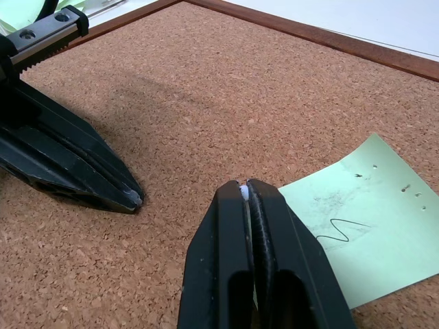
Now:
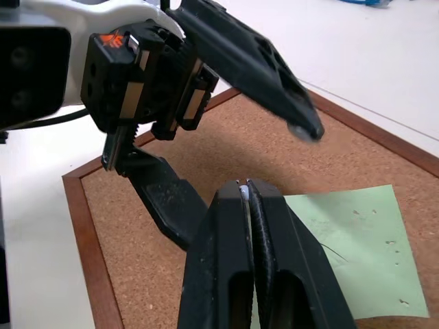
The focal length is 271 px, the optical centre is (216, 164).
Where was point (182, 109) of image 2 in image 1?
moved
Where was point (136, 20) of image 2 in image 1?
out of view
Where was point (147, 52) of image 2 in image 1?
moved
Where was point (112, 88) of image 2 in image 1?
moved
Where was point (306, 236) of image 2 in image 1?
on the gripper
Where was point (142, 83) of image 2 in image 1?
moved
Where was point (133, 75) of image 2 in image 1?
moved
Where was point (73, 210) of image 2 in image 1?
out of view
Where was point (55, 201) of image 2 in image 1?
out of view
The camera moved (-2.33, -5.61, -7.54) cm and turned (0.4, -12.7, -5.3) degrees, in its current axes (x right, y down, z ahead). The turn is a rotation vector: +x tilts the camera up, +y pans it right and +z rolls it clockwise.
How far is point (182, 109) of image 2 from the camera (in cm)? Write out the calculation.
In image 1: it moved, so can't triangulate
Depth ≈ 14.5 cm
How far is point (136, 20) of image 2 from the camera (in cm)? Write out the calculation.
In image 1: out of view, so can't triangulate
Depth ≈ 12.3 cm
